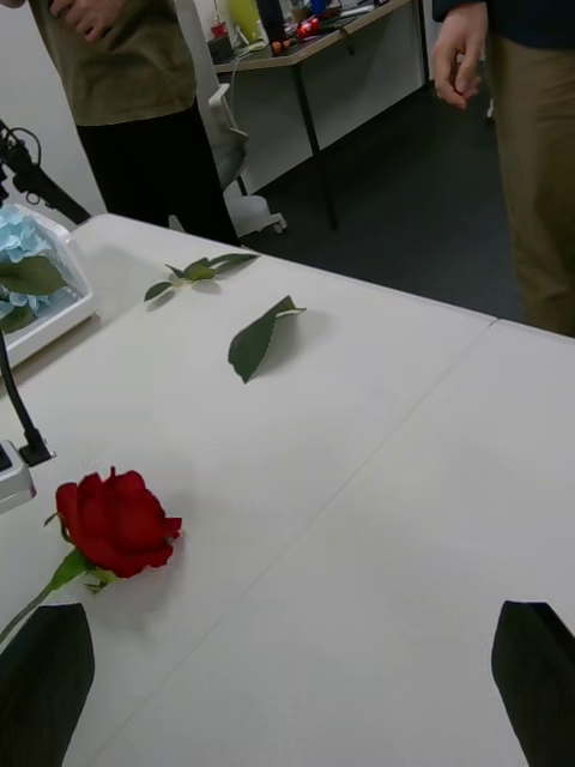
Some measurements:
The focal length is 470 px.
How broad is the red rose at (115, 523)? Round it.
8 cm
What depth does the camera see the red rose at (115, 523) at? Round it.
32 cm
